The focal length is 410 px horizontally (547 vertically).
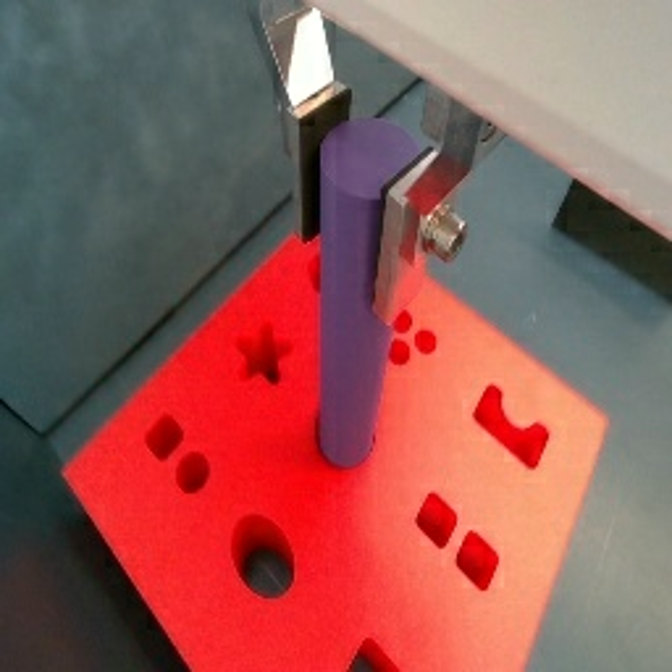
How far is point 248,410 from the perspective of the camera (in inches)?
9.74

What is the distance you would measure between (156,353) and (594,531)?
12.96 inches

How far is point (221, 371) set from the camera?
0.259 m

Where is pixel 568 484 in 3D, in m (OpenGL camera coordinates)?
(0.138, -0.063, -0.234)

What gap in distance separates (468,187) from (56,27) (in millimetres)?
368

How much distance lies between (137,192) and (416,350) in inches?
9.03

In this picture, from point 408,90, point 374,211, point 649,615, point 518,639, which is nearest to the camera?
point 374,211

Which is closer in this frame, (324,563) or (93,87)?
(324,563)

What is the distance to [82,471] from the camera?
0.741 ft

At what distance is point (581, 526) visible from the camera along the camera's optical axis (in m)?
0.274

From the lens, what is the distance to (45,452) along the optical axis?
0.270 m

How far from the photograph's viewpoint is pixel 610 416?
1.025 feet

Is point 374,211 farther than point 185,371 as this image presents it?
No

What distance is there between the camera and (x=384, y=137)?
0.134m

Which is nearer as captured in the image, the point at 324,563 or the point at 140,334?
the point at 324,563

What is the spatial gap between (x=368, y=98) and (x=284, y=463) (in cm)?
34.6

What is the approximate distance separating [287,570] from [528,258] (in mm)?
301

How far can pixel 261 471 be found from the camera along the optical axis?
23.1cm

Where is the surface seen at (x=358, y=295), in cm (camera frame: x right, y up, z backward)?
(1.1, 1.2, -14.7)

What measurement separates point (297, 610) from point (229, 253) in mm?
239

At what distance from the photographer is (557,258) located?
0.387 metres

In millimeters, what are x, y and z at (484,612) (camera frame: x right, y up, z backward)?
(78, -102, -203)

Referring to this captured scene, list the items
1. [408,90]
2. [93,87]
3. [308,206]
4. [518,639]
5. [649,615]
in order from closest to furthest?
[308,206] → [518,639] → [649,615] → [93,87] → [408,90]
